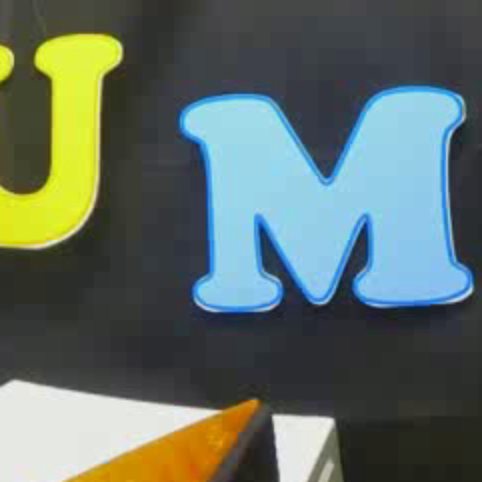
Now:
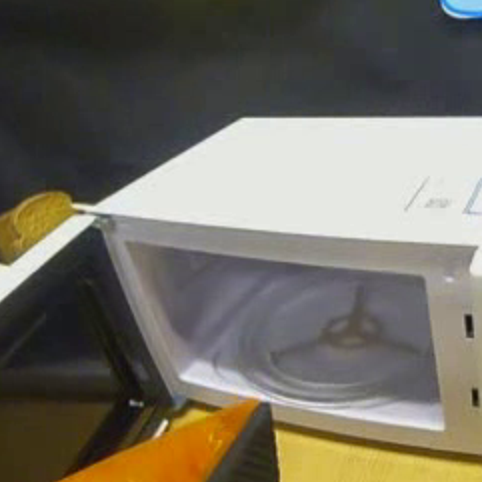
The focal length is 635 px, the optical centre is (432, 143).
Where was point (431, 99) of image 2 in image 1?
[181, 376]
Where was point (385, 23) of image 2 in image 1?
[146, 302]
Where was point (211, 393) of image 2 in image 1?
out of view
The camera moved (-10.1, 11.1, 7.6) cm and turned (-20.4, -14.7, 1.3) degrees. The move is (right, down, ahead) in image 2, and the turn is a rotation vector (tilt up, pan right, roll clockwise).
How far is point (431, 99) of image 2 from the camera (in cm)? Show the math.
Same point in image 1: (181, 376)
Lens distortion: too large to triangulate
Estimated depth ≈ 70.2 cm
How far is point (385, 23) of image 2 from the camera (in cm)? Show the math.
Same point in image 1: (146, 302)
Lens distortion: too large to triangulate
Estimated depth ≈ 68.3 cm
